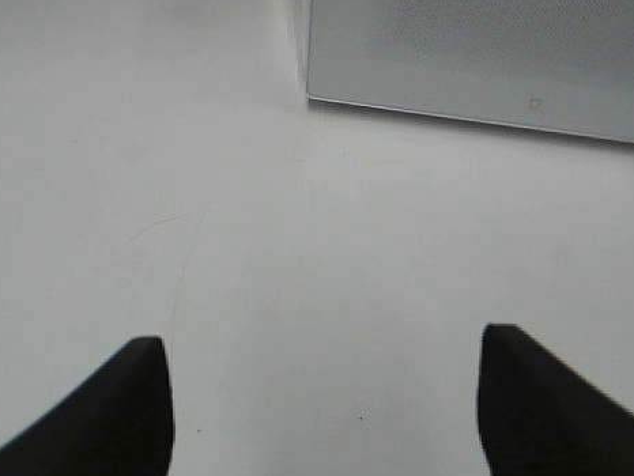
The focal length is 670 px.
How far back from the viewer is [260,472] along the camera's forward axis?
0.332 metres

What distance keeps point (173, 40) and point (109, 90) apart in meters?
0.079

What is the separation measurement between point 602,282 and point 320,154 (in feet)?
0.671

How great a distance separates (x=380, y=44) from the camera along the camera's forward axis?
17.86 inches

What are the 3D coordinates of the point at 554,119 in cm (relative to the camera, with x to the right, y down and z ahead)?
(17.1, -8.6, 48.2)

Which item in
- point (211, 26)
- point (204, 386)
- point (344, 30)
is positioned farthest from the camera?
point (211, 26)

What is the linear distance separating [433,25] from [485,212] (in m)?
0.128

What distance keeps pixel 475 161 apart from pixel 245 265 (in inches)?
7.12

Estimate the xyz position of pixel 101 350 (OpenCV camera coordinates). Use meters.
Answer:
(-0.118, 0.062, 0.373)

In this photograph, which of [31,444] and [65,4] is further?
[65,4]

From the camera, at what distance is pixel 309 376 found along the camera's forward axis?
0.366 meters

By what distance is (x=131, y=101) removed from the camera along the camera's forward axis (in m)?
0.516

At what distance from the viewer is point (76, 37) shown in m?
0.569

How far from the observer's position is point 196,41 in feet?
1.863

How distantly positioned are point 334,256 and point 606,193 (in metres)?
0.193

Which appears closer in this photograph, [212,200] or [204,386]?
[204,386]

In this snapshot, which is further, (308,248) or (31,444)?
(308,248)

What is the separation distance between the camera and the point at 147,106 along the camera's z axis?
51.1 cm

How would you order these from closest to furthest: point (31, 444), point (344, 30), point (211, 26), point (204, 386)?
point (31, 444) → point (204, 386) → point (344, 30) → point (211, 26)

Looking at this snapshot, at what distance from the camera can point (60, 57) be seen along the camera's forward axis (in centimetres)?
55.0

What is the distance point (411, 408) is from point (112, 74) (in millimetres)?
356

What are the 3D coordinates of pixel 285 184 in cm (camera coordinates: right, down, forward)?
(-2.2, -3.7, 46.1)

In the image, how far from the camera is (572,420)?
8.6 cm
